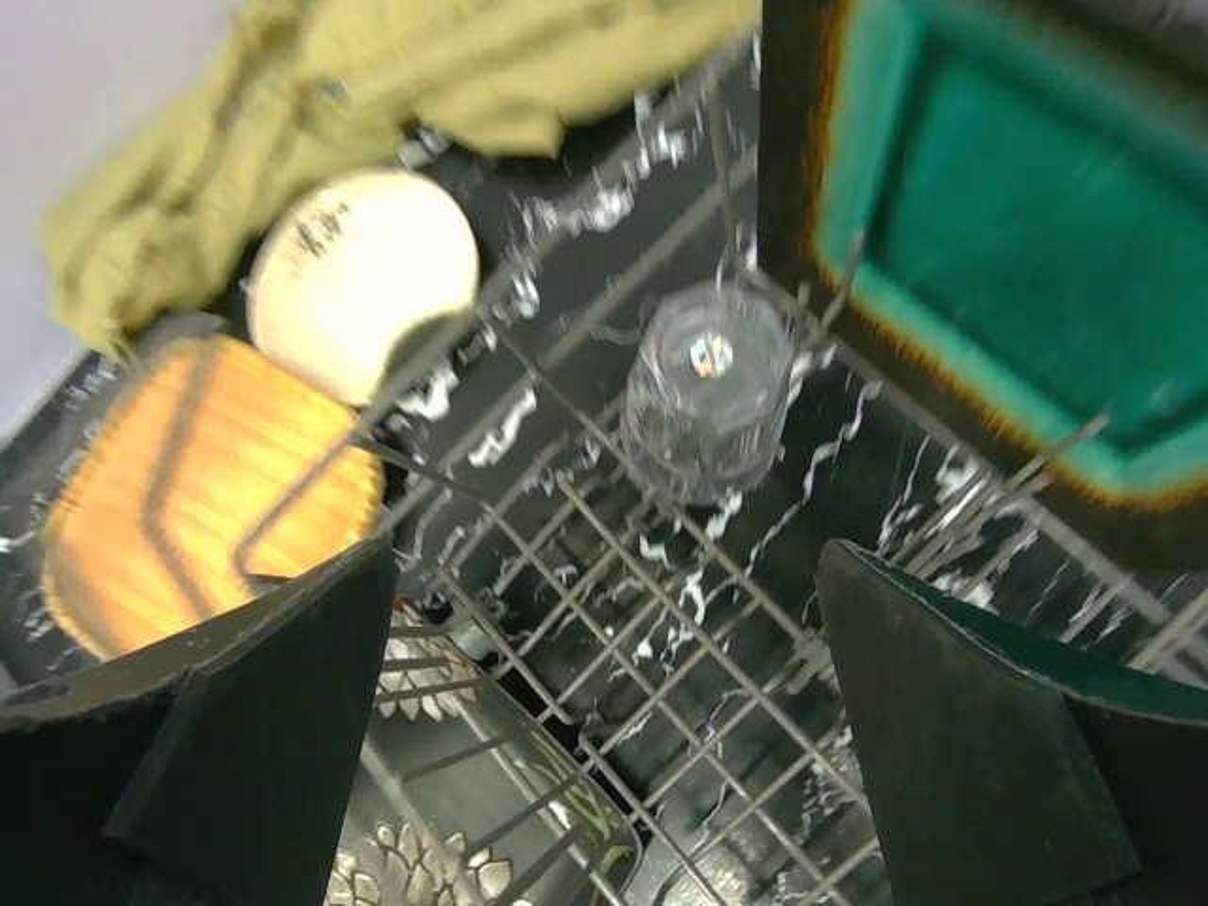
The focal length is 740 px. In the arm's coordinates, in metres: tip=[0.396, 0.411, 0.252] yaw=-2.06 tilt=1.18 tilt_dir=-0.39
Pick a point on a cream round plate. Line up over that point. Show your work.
Cream round plate: pixel (370, 259)
Going straight down, the gripper lands at: (722, 632)
Gap right in the picture ≈ -0.205 m
Gap up in the picture ≈ 0.231 m
Picture right, in the arm's axes = (cos(yaw), sin(yaw)) = (cos(-2.06), sin(-2.06)) = (-0.470, -0.883)
Picture up, in the arm's axes = (-sin(yaw), cos(yaw)) = (0.883, -0.470)
Move = gap right × picture right + gap up × picture up = -0.205 × (-0.470, -0.883) + 0.231 × (0.883, -0.470) = (0.300, 0.072) m
Target = tip + move = (0.396, 0.411) + (0.300, 0.072) = (0.696, 0.483) m
Length of the move = √(0.300² + 0.072²) = 0.309 m
Lined up before the move (within 0.02 m)? 0.309 ≥ 0.02, so no
